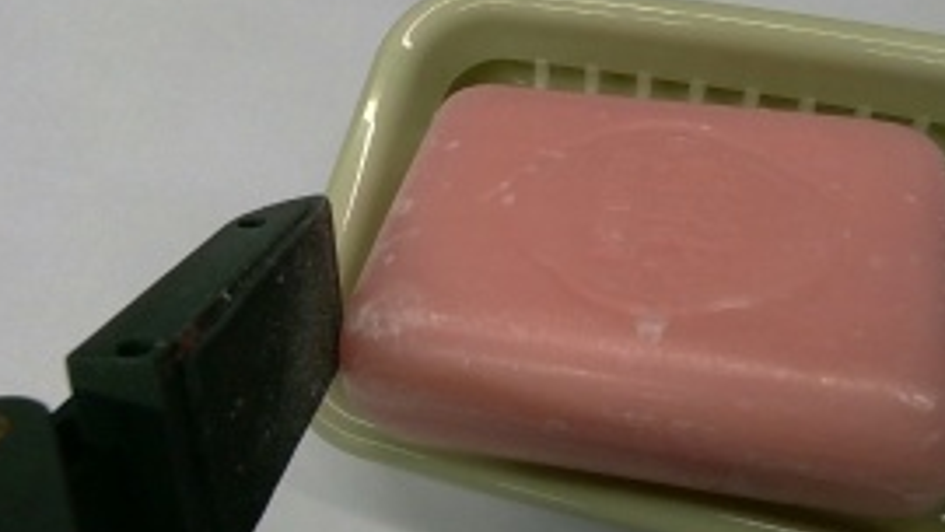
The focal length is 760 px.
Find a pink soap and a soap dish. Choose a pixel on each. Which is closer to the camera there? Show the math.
Pink soap: pixel (663, 295), depth: about 8.2 cm
Soap dish: pixel (589, 43), depth: about 13.7 cm
Depths: 8.2 < 13.7
Closer to the camera: pink soap
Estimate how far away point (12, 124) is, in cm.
17.7
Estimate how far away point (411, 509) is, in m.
0.137
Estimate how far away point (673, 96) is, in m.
0.143
